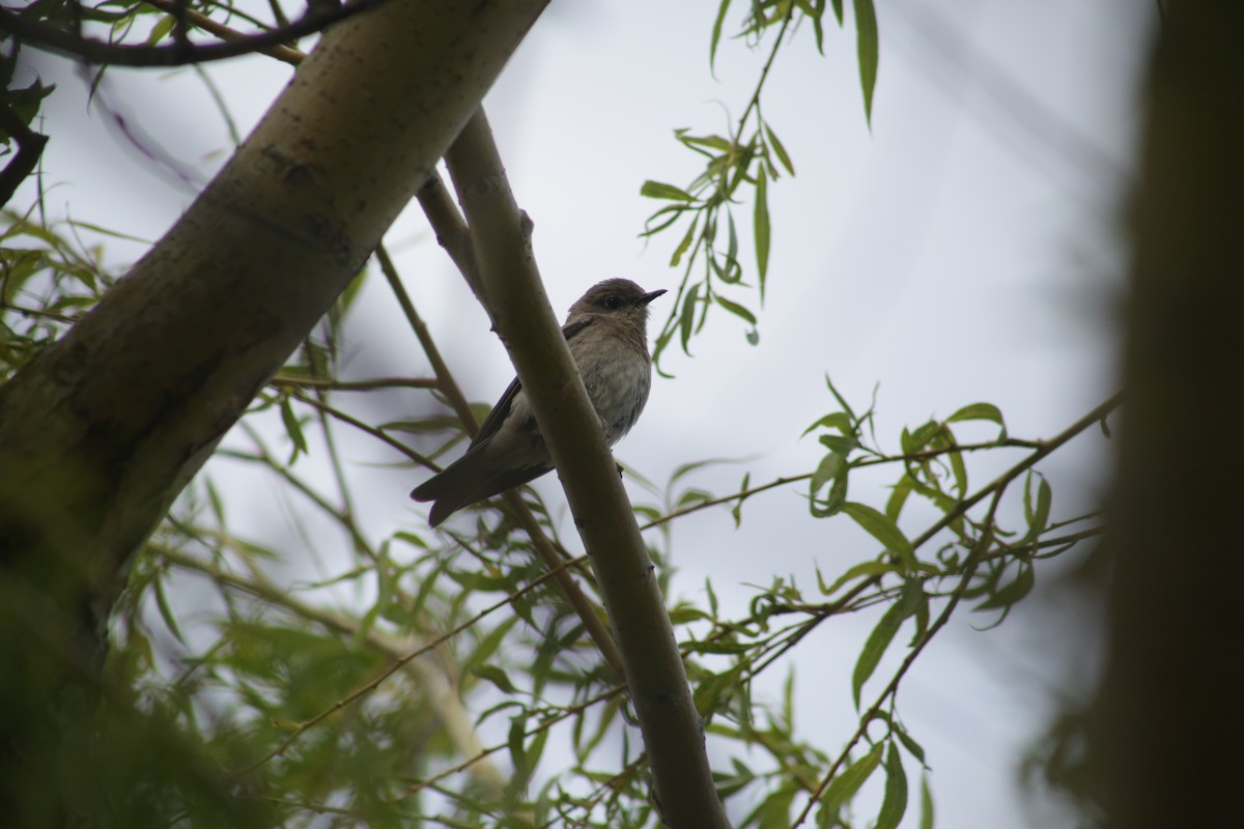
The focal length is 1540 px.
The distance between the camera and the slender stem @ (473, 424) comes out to fifty-five centimetres.
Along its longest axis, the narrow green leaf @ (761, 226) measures five centimetres.
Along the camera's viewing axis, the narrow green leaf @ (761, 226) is fifty-five centimetres out.
